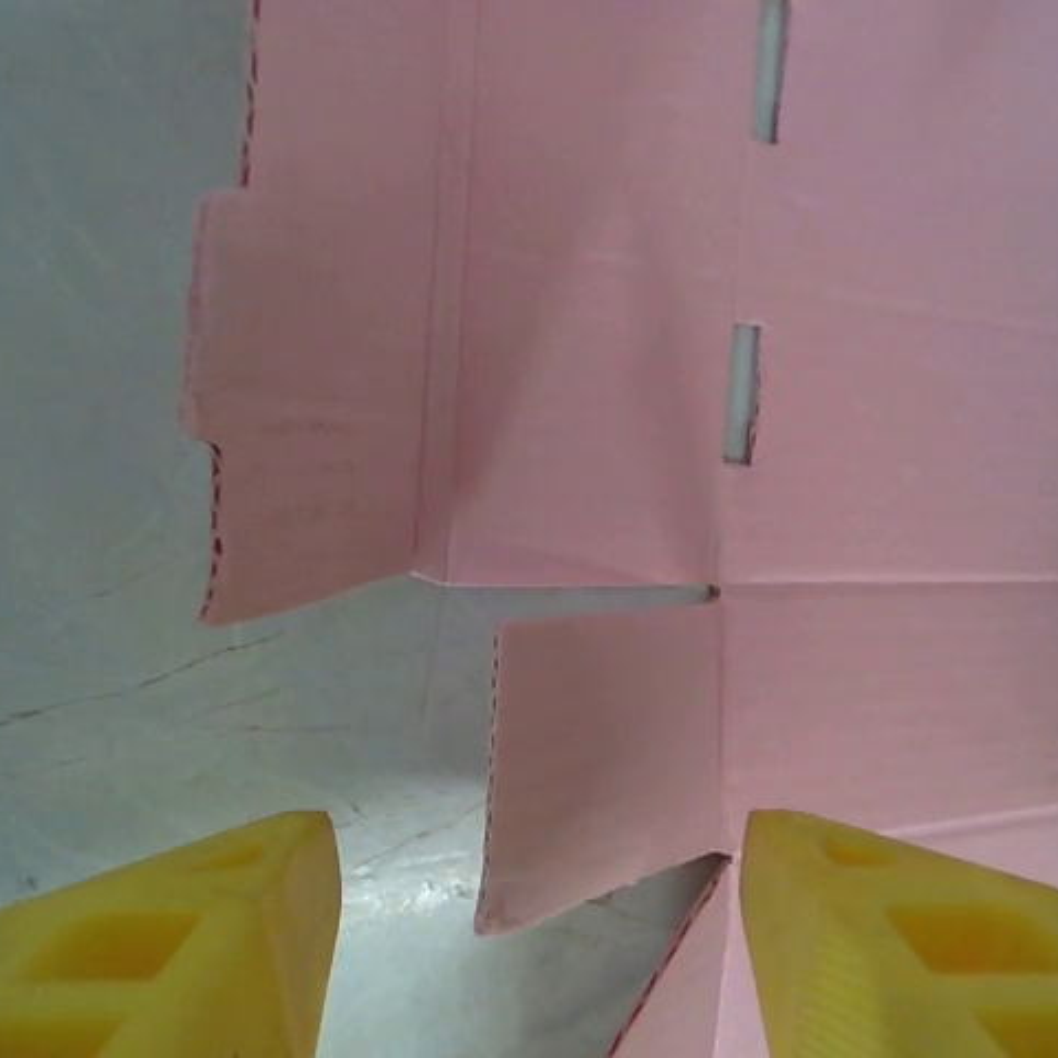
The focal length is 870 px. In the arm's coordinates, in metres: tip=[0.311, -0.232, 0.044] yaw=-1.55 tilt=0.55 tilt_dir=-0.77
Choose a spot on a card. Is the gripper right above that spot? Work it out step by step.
Card: pixel (600, 752)
Going straight down, the gripper lands at: (466, 784)
Offset right in the picture ≈ 0.017 m
Offset up in the picture ≈ 0.004 m
Picture right, in the arm's axes = (cos(yaw), sin(yaw)) = (cos(-1.55), sin(-1.55)) = (0.021, -1.000)
Picture up, in the arm's axes = (-sin(yaw), cos(yaw)) = (1.000, 0.021)
Move = offset right × picture right + offset up × picture up = 0.017 × (0.021, -1.000) + 0.004 × (1.000, 0.021) = (0.004, -0.017) m
Target = tip + move = (0.311, -0.232) + (0.004, -0.017) = (0.315, -0.249) m
Length of the move = √(0.004² + (-0.017)²) = 0.017 m
Lined up (within 0.02 m)? 0.017 < 0.02, so yes
